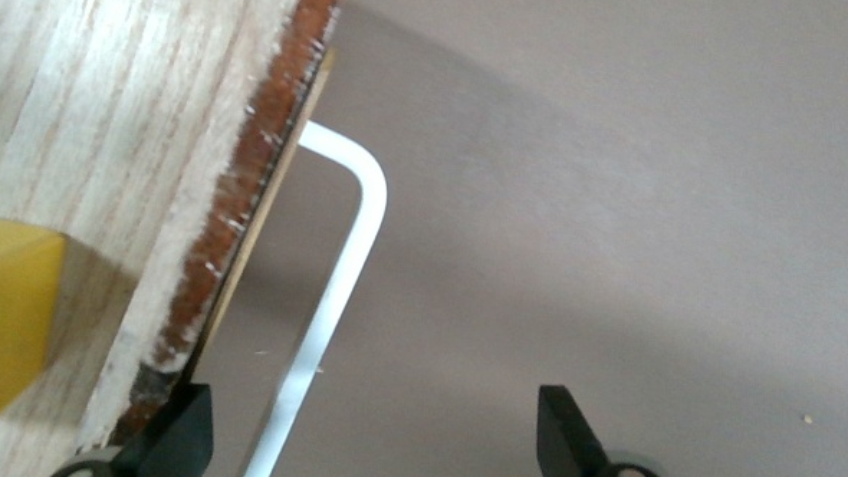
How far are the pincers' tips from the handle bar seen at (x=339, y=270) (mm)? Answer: 143
